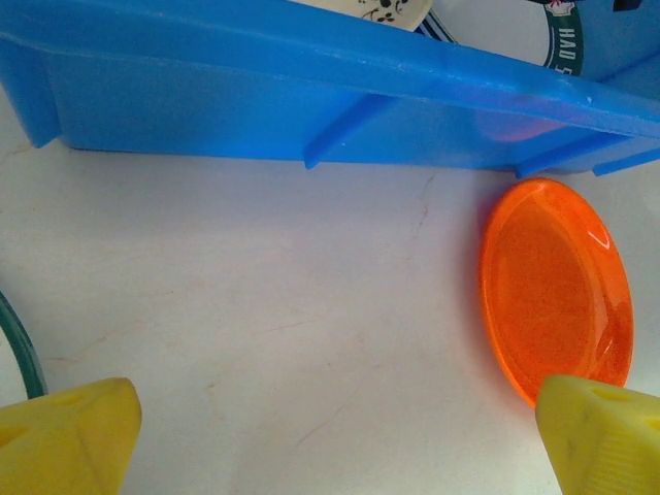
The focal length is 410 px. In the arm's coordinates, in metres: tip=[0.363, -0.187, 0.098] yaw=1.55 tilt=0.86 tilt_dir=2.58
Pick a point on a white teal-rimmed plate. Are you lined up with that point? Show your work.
White teal-rimmed plate: at (22, 376)
Spot straight below the gripper: (234, 380)
Error right in the picture ≈ -0.069 m
Error up in the picture ≈ 0.004 m
Picture right, in the arm's axes = (cos(yaw), sin(yaw)) = (cos(1.55), sin(1.55)) = (0.021, 1.000)
Picture up, in the arm's axes = (-sin(yaw), cos(yaw)) = (-1.000, 0.021)
Move = error right × picture right + error up × picture up = -0.069 × (0.021, 1.000) + 0.004 × (-1.000, 0.021) = (-0.005, -0.069) m
New position = tip + move = (0.363, -0.187) + (-0.005, -0.069) = (0.358, -0.256) m
Length of the move = √((-0.005)² + (-0.069)²) = 0.069 m
Lined up (within 0.02 m)? 0.069 ≥ 0.02, so no
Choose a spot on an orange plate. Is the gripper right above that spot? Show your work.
Orange plate: at (555, 293)
Spot straight below the gripper: (234, 380)
Error right in the picture ≈ 0.210 m
Error up in the picture ≈ 0.046 m
Picture right, in the arm's axes = (cos(yaw), sin(yaw)) = (cos(1.55), sin(1.55)) = (0.021, 1.000)
Picture up, in the arm's axes = (-sin(yaw), cos(yaw)) = (-1.000, 0.021)
Move = error right × picture right + error up × picture up = 0.210 × (0.021, 1.000) + 0.046 × (-1.000, 0.021) = (-0.042, 0.211) m
New position = tip + move = (0.363, -0.187) + (-0.042, 0.211) = (0.321, 0.024) m
Length of the move = √((-0.042)² + 0.211²) = 0.215 m
Lined up (within 0.02 m)? 0.215 ≥ 0.02, so no
